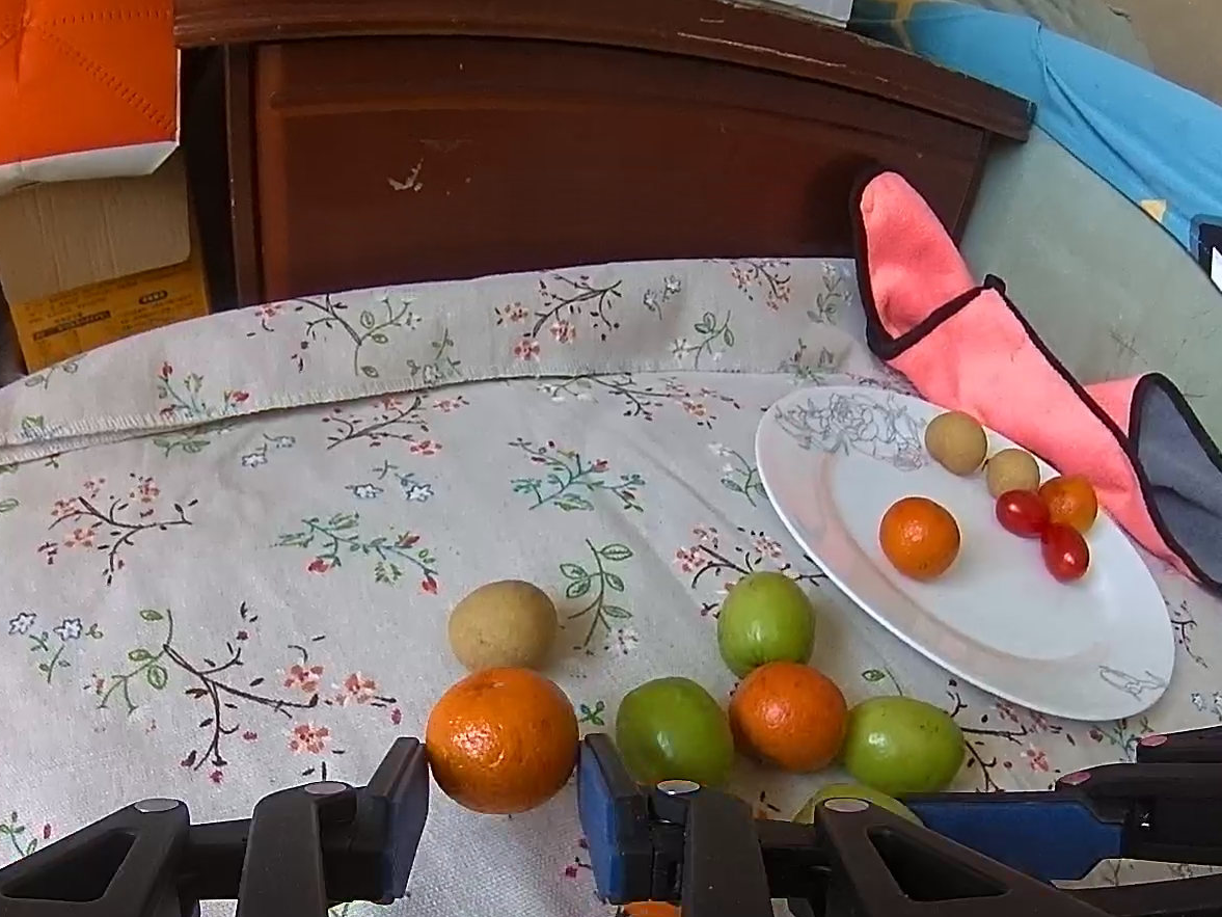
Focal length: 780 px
Operator: Does hugging the left side of the frame give less or more clearance from the floral cloth at pixel <193, 556> than hugging the right side?
(1) more
(2) less
Robot: 2
Operator: Which side should I shove the floral cloth at pixel <193, 556> from, right or left, so it slides out of the frame across the more distant side edge?
(1) right
(2) left
Robot: 2
